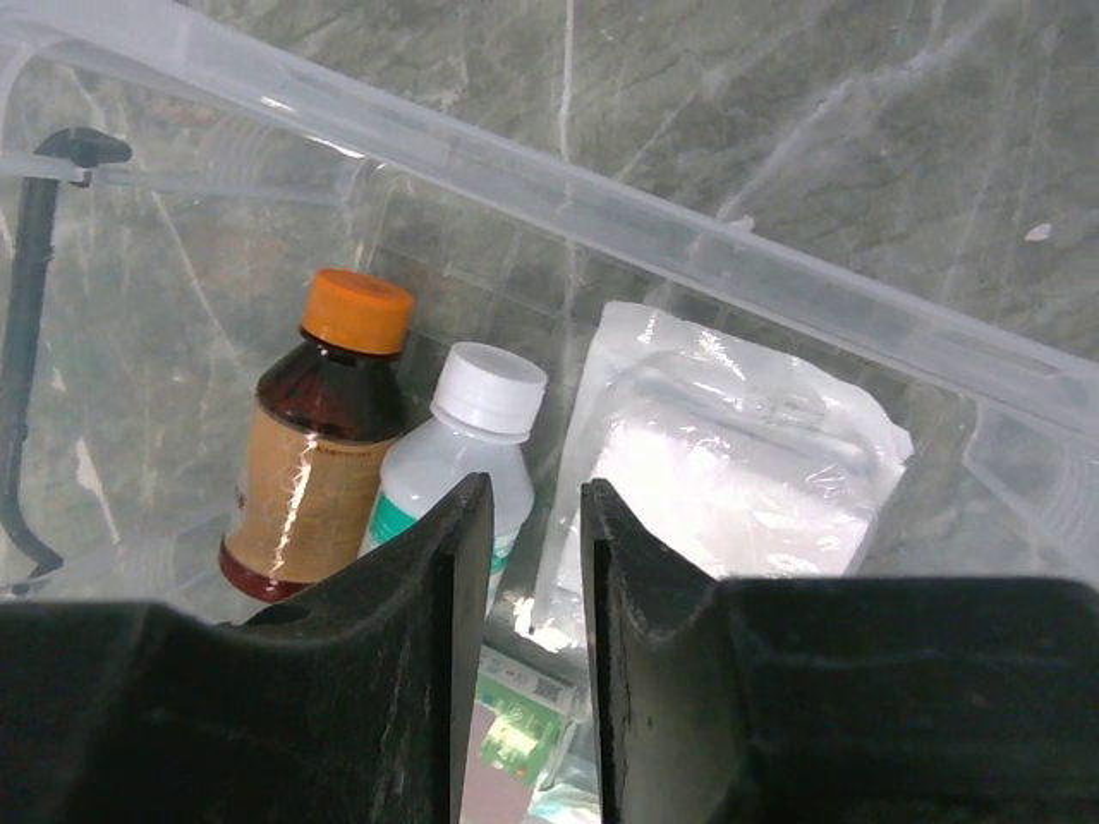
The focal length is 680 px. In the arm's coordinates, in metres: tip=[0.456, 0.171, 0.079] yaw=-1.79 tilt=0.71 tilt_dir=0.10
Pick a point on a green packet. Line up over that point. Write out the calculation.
Green packet: pixel (528, 702)
Where the gripper would land: (598, 427)
Offset right in the image ≈ -0.021 m
Offset up in the image ≈ -0.095 m
Image right, in the arm's axes = (cos(yaw), sin(yaw)) = (cos(-1.79), sin(-1.79)) = (-0.217, -0.976)
Image up, in the arm's axes = (-sin(yaw), cos(yaw)) = (0.976, -0.217)
Move = offset right · image right + offset up · image up = -0.021 · (-0.217, -0.976) + (-0.095) · (0.976, -0.217) = (-0.088, 0.041) m
New position = tip + move = (0.456, 0.171) + (-0.088, 0.041) = (0.368, 0.212) m
Length of the move = √((-0.088)² + 0.041²) = 0.097 m
Already lined up (within 0.02 m)? 0.097 ≥ 0.02, so no
